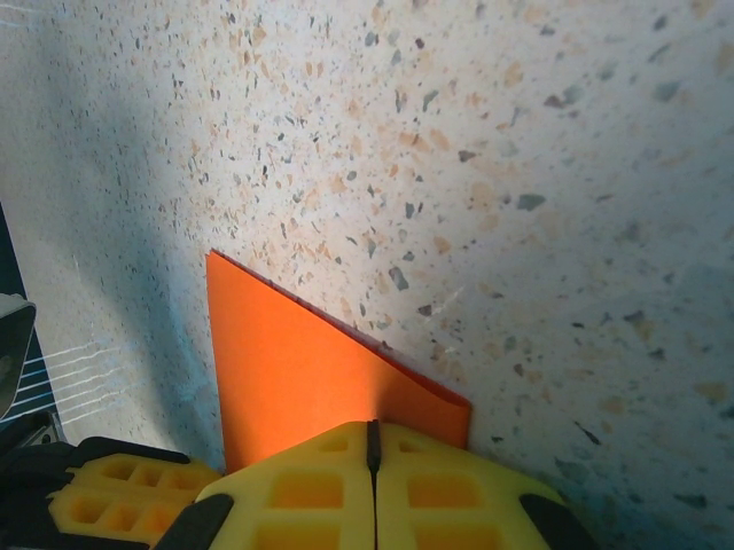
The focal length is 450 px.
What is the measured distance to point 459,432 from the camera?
7.7 centimetres

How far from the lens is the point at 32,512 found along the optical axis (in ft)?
0.434

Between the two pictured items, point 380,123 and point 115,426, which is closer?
point 380,123

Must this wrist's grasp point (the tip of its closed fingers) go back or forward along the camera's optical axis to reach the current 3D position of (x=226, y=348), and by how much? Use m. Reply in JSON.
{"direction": "forward", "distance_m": 0.050}

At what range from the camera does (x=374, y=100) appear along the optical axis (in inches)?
2.96

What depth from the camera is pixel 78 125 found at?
0.683ft

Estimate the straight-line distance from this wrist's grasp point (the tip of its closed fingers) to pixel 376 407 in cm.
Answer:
0.8

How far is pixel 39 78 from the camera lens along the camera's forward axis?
24.2 cm

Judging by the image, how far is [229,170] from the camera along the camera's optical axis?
0.379 feet

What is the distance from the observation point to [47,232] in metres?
0.337

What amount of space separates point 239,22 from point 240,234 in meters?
0.050

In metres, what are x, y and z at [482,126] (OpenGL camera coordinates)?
(0.016, 0.021, -0.062)

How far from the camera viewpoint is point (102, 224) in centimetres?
21.7

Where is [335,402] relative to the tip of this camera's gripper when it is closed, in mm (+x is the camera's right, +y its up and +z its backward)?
(-9, 6, -12)

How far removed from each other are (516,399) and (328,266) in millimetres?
46

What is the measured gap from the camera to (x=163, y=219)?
158 mm

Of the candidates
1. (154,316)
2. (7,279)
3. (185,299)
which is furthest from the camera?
(7,279)

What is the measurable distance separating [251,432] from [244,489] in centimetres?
8.6

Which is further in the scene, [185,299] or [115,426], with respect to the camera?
[115,426]

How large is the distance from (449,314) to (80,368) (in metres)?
0.394

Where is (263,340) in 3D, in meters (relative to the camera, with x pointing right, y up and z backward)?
(-0.029, -0.017, -0.124)

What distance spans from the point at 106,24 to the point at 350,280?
140mm

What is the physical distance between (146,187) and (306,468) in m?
0.132

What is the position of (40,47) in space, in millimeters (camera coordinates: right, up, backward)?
(-166, 118, -225)

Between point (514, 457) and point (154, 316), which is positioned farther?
point (154, 316)

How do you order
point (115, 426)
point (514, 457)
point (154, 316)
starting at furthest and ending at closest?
point (115, 426)
point (154, 316)
point (514, 457)

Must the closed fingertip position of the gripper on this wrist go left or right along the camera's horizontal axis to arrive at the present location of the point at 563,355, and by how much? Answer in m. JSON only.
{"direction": "right", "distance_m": 0.025}
